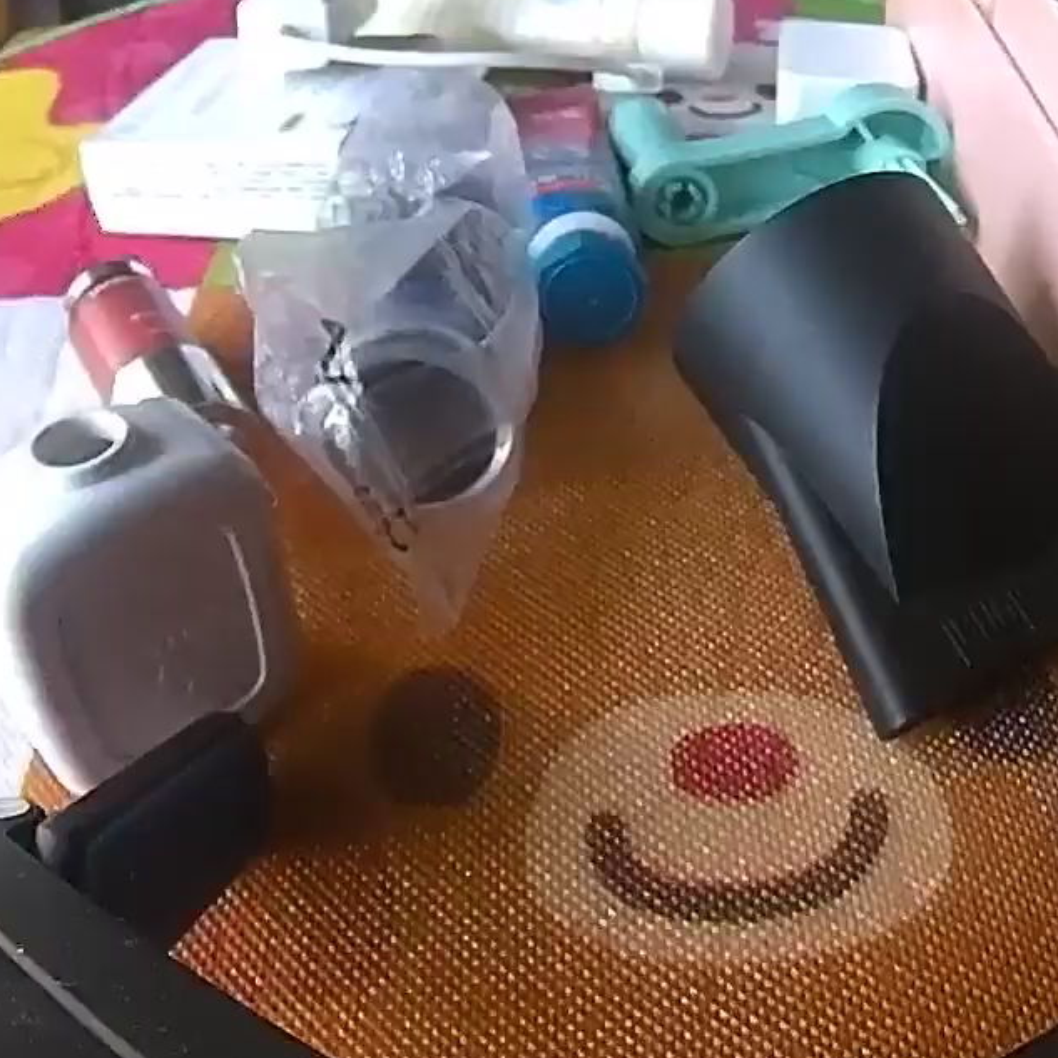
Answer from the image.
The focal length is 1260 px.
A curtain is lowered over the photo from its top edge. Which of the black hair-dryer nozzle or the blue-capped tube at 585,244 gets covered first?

The blue-capped tube.

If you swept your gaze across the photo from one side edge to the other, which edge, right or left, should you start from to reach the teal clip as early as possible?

Right.

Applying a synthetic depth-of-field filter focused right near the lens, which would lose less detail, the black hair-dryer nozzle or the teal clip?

The black hair-dryer nozzle.

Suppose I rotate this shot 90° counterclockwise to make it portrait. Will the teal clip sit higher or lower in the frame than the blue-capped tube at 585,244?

Higher.

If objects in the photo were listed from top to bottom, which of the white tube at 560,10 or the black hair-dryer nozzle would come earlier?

The white tube.

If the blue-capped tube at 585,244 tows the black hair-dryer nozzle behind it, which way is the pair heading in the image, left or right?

Left.

